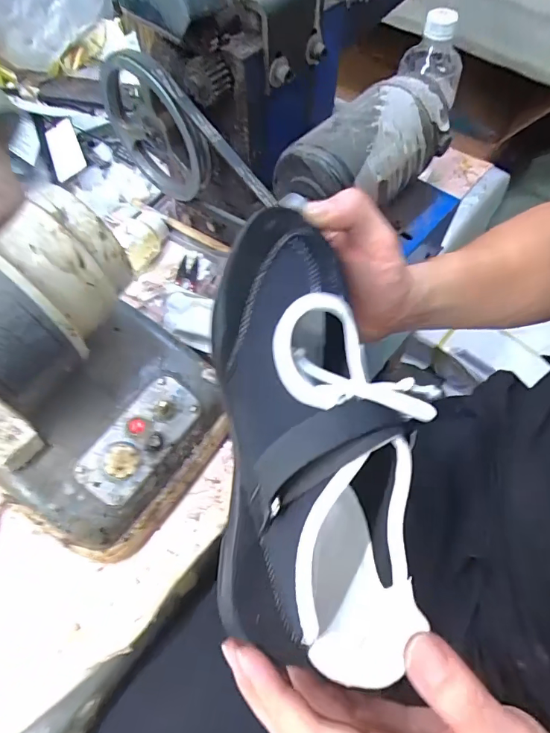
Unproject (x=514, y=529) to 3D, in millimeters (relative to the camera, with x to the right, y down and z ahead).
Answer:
(185, 126, 344)

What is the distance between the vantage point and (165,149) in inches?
15.34

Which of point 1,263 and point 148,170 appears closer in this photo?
point 1,263

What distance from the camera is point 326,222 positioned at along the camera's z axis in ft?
0.830

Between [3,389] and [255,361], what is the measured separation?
15.3cm

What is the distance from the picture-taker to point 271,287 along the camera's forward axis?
23.4 centimetres

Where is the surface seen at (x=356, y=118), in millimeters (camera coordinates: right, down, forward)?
(66, -201, 361)

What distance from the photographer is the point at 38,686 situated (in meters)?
0.327

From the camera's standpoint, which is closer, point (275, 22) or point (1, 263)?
point (1, 263)

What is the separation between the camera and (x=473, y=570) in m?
0.356

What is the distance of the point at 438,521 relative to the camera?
376 millimetres

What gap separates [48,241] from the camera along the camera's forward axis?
0.916 ft

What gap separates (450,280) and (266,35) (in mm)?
232

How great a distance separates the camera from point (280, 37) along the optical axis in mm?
356

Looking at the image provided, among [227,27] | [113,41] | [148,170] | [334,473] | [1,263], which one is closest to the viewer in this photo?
[334,473]

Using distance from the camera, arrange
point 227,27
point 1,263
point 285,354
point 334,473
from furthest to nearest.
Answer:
point 227,27, point 1,263, point 285,354, point 334,473

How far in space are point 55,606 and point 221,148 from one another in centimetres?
38.2

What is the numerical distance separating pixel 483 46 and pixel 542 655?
3.328 feet

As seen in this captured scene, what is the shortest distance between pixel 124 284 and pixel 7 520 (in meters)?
0.235

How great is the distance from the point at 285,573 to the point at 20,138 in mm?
622

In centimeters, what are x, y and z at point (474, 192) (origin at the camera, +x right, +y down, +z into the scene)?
(25.7, -22.4, 57.5)

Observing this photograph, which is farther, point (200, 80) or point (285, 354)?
point (200, 80)

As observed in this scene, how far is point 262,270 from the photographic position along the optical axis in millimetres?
234
